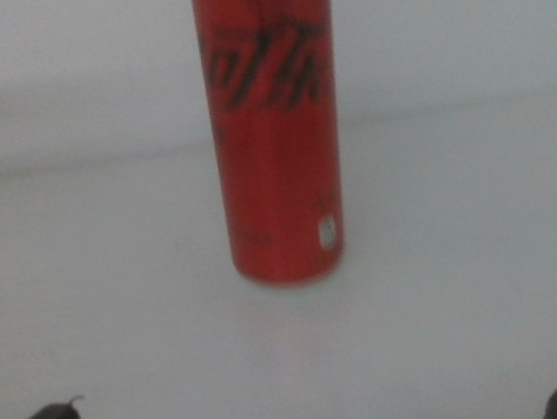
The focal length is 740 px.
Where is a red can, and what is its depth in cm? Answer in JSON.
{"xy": [261, 2], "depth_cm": 26.3}
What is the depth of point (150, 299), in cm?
35.6
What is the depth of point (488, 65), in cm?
51.9
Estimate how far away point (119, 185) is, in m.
0.457
